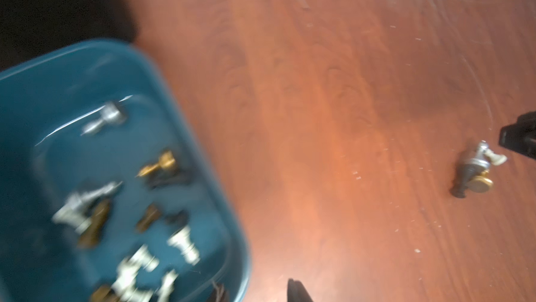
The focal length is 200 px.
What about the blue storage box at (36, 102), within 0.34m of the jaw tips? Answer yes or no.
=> yes
